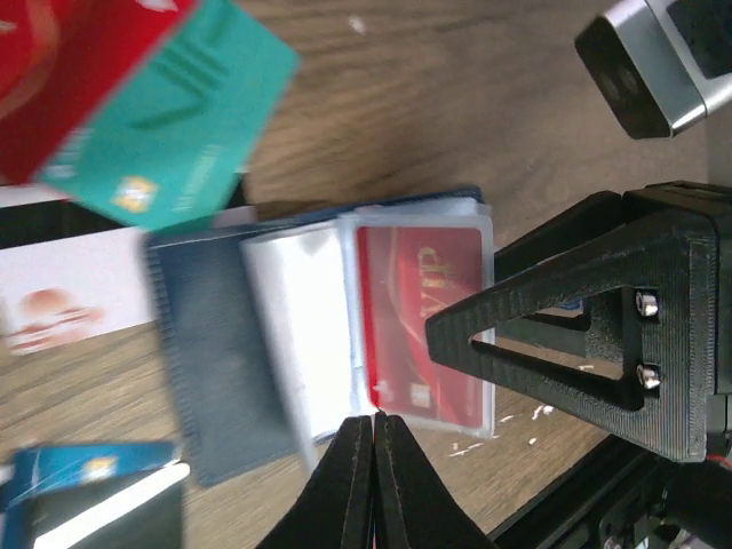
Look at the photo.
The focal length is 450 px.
Please report the distance between the lens and the spot at pixel (78, 341).

156 mm

Can you tell how much farther the camera is from the spot at pixel (372, 200) than from the spot at pixel (5, 364)?

55 mm

Distance of the spot at pixel (253, 347) from the lens?

187 mm

I'd like the distance from the camera to the spot at pixel (253, 287).

178 mm

